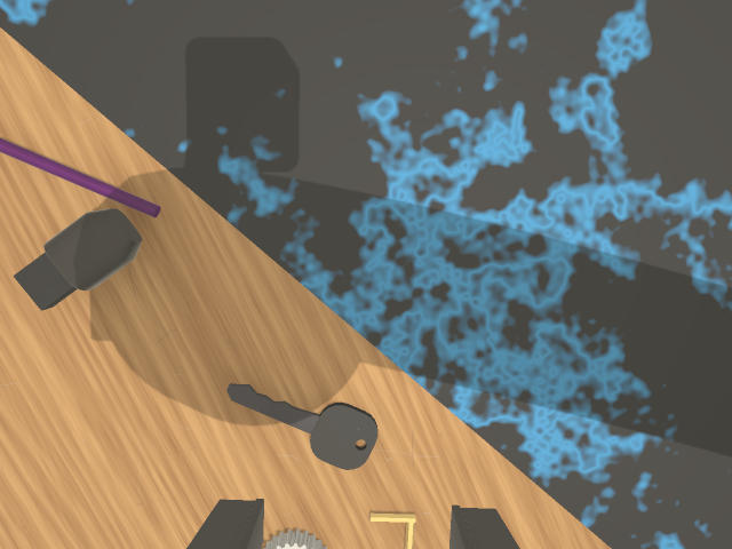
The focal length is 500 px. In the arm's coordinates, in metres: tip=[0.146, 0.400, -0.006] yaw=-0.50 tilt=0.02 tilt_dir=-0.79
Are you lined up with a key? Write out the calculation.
Key: at (323, 427)
Going straight down, the gripper lands at: (356, 377)
Error right in the image ≈ -0.011 m
Error up in the image ≈ -0.017 m
Image right, in the arm's axes = (cos(yaw), sin(yaw)) = (cos(-0.50), sin(-0.50)) = (0.878, -0.479)
Image up, in the arm's axes = (-sin(yaw), cos(yaw)) = (0.479, 0.878)
Move = error right * image right + error up * image up = -0.011 * (0.878, -0.479) + (-0.017) * (0.479, 0.878) = (-0.018, -0.010) m
Goal = tip + move = (0.146, 0.400) + (-0.018, -0.010) = (0.128, 0.390) m
Distance to move = sqrt((-0.018)^2 + (-0.010)^2) = 0.021 m
Lined up (within 0.02 m)? 0.021 >= 0.02, so no
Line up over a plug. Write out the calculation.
Plug: at (80, 256)
Going straight down, the gripper lands at: (356, 377)
Error right in the image ≈ -0.087 m
Error up in the image ≈ 0.041 m
Image right, in the arm's axes = (cos(yaw), sin(yaw)) = (cos(-0.50), sin(-0.50)) = (0.878, -0.479)
Image up, in the arm's axes = (-sin(yaw), cos(yaw)) = (0.479, 0.878)
Move = error right * image right + error up * image up = -0.087 * (0.878, -0.479) + 0.041 * (0.479, 0.878) = (-0.057, 0.078) m
Goal = tip + move = (0.146, 0.400) + (-0.057, 0.078) = (0.089, 0.478) m
Distance to move = sqrt((-0.057)^2 + 0.078^2) = 0.097 m
Lined up already (within 0.02 m)? 0.097 >= 0.02, so no
